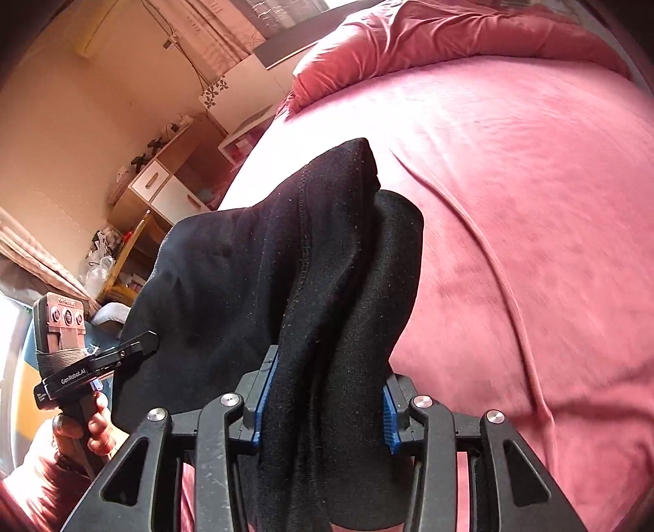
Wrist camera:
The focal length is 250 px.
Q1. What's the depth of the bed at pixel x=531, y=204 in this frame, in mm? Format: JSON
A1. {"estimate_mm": 205}

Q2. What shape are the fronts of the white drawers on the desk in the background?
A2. Rectangular

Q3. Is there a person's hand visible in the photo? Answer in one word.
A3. Yes

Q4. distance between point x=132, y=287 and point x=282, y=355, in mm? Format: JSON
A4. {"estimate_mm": 1537}

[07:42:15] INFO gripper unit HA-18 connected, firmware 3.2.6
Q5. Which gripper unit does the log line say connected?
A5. HA-18

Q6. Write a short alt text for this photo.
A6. A gripper holds a folded black garment over a bed with pink bedding, while a hand holds another gripper at the left.

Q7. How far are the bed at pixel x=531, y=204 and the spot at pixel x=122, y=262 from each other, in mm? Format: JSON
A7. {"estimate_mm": 1498}

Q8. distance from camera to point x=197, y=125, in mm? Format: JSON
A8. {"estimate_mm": 1591}

